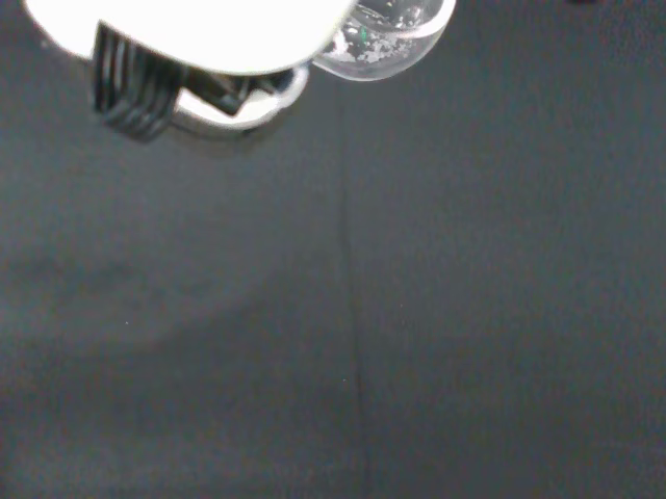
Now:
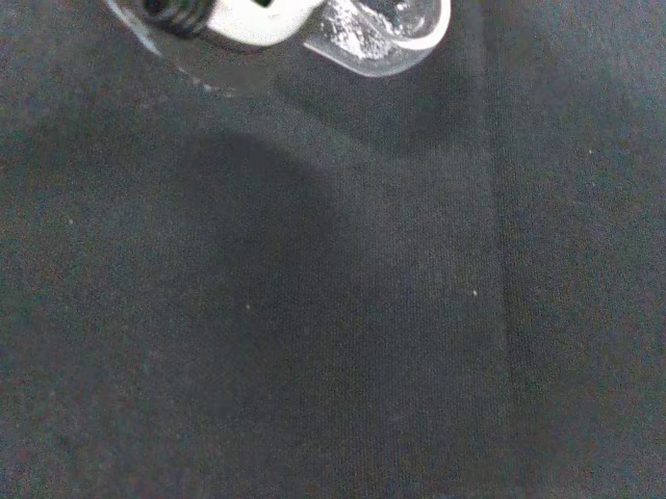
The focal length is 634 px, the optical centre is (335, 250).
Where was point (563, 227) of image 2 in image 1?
[393, 344]
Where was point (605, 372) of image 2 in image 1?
[413, 408]
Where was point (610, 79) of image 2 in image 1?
[418, 268]
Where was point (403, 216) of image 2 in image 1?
[318, 351]
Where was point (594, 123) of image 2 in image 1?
[410, 291]
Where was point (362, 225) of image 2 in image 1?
[300, 357]
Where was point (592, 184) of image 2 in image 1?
[408, 322]
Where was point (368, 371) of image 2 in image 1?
[305, 419]
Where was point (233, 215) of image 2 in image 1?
[245, 361]
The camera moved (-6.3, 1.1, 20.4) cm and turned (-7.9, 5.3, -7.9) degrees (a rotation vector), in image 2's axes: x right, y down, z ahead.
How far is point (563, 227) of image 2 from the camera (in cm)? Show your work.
Same point in image 1: (393, 344)
Lens distortion: small
With the camera's turn undone = (393, 344) rotated by (7.9, -5.3, 7.9) degrees = (327, 259)
Shift in x = 327 - 563 = -236 px
Pixels from centre = 327 - 335 = -8 px
Depth = (focal length * move right - pixels from centre * move ahead) / shift = (634 * (-6.3) - (-8) * 20.4) / (-236) = (-3994.2 - (-163.2)) / (-236) = -3831 / (-236) = 16.2 cm
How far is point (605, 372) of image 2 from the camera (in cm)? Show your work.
Same point in image 1: (413, 408)
Lens distortion: small
With the camera's turn undone = (413, 408) rotated by (7.9, -5.3, 7.9) degrees = (337, 322)
Shift in x = 337 - 605 = -268 px
Pixels from centre = 337 - 335 = 2 px
Depth = (focal length * move right - pixels from centre * move ahead) / shift = (634 * (-6.3) - 2 * 20.4) / (-268) = (-3994.2 - 40.8) / (-268) = -4035 / (-268) = 15.1 cm
